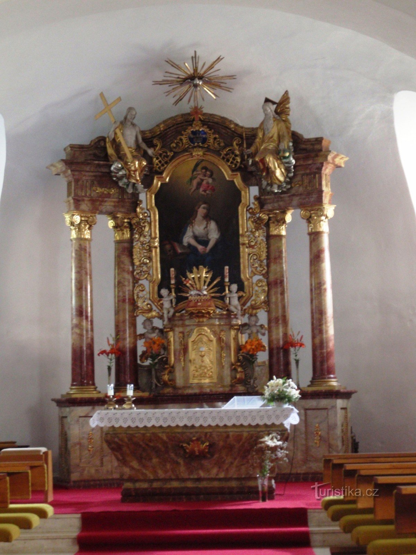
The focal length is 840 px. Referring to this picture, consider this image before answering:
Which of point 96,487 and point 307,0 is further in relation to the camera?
point 96,487

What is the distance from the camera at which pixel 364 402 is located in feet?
45.6

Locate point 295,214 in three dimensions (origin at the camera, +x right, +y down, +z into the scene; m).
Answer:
(1.57, -1.13, 14.93)

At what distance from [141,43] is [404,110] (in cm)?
439

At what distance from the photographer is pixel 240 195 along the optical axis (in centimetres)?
1380

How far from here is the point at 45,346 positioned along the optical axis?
14008 mm

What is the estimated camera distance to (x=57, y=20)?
30.8 ft

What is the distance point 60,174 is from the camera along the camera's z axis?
13.7 meters

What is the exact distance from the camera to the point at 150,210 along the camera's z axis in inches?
544

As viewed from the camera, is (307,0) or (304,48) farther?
(304,48)

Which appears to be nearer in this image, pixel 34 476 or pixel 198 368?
pixel 34 476

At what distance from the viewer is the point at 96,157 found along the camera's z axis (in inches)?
535

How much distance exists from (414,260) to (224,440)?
494 cm

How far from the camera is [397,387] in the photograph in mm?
13570

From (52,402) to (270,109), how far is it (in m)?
5.98

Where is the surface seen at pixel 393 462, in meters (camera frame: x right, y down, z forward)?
(1.87, 1.86, 8.43)

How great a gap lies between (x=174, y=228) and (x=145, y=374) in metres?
2.42

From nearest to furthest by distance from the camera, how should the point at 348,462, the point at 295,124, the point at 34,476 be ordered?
the point at 348,462 → the point at 34,476 → the point at 295,124

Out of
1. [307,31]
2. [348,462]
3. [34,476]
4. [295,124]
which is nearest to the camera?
[348,462]

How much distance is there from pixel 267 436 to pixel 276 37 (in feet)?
19.1

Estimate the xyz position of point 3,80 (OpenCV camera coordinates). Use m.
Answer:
(-2.84, -2.74, 11.66)

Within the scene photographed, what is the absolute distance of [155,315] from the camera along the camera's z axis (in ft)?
44.2

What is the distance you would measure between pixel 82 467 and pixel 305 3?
7.34 m
